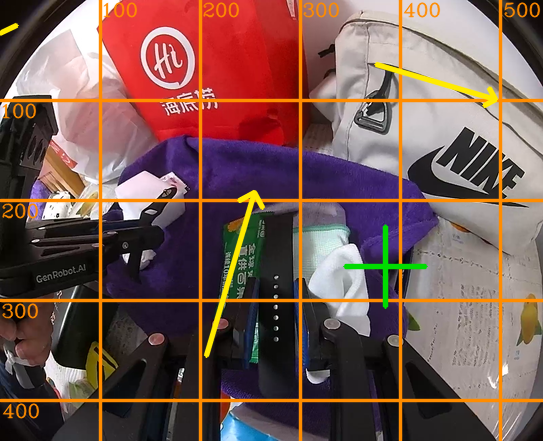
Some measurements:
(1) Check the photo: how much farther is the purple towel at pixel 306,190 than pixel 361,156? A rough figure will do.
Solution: Around 27 millimeters
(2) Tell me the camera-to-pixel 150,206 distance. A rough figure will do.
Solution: Around 162 millimeters
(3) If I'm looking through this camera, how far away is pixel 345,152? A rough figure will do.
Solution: Around 191 millimeters
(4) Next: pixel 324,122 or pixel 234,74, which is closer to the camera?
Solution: Pixel 234,74
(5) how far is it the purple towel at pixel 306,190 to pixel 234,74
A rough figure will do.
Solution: Around 138 millimeters
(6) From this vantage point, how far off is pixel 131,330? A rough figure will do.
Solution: Around 162 millimeters
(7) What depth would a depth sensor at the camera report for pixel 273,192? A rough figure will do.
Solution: Around 213 millimeters
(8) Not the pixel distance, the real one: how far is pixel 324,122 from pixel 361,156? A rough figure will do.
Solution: Around 131 millimeters
